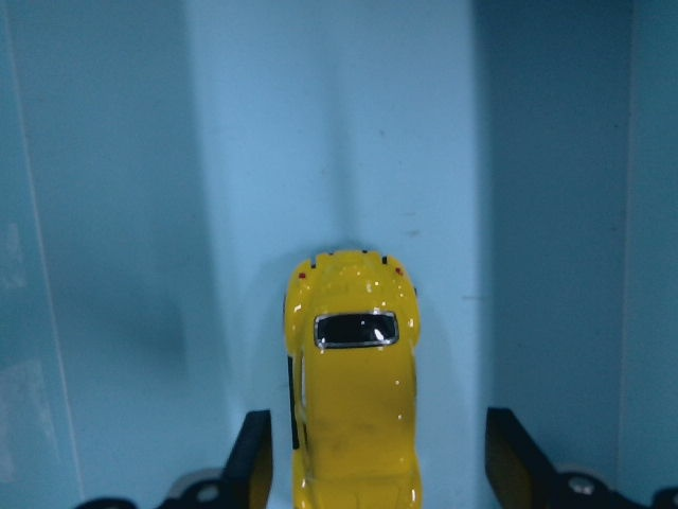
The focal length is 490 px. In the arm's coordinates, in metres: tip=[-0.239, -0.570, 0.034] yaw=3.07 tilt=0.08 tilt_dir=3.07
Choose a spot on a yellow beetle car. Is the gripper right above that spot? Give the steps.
Yellow beetle car: pixel (352, 310)
Where the gripper would land: (378, 435)
Offset right in the image ≈ -0.008 m
Offset up in the image ≈ 0.043 m
Image right, in the arm's axes = (cos(yaw), sin(yaw)) = (cos(3.07), sin(3.07)) = (-0.997, 0.072)
Image up, in the arm's axes = (-sin(yaw), cos(yaw)) = (-0.072, -0.997)
Move = offset right × image right + offset up × image up = -0.008 × (-0.997, 0.072) + 0.043 × (-0.072, -0.997) = (0.005, -0.043) m
Target = tip + move = (-0.239, -0.570) + (0.005, -0.043) = (-0.234, -0.613) m
Distance to move = √(0.005² + (-0.043)²) = 0.043 m
Lined up (within 0.02 m)? 0.043 ≥ 0.02, so no
